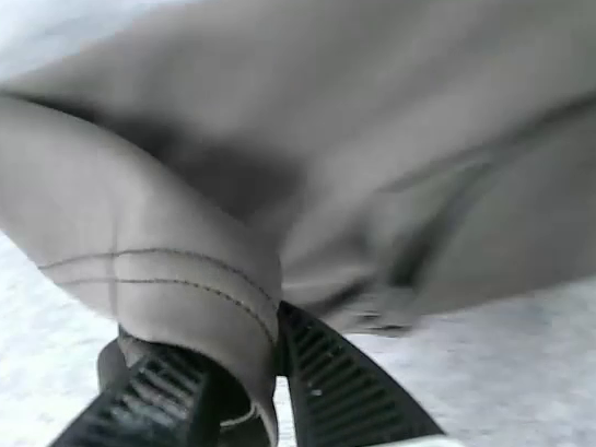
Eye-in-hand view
> what is distance of the grey desk at [552, 351] to the camera
Answer in m. A rough figure will do. Just the number.
0.23
> Range to the olive shirt at [400, 120] in m? A rough figure will do. Just the number.
0.17
> Determine whether the spot at pixel [397, 281] is positioned farther from the camera than the spot at pixel [305, 89]. Write 1 for yes and 0 for no.
1
> How do the spot at pixel [193, 28] and the spot at pixel [88, 326] compare, which is closer to the camera?
spot at pixel [193, 28]
> The spot at pixel [533, 0] closer than the spot at pixel [23, 301]? Write 1 for yes and 0 for no.
1
> What's the range from the camera to the spot at pixel [381, 263] in m? A rough figure will do. Just the number.
0.19
> If you measured straight from the grey desk at [552, 351] to the olive shirt at [400, 120] with a ruler, what would you get in m? A rough figure will do. Just the number.
0.13
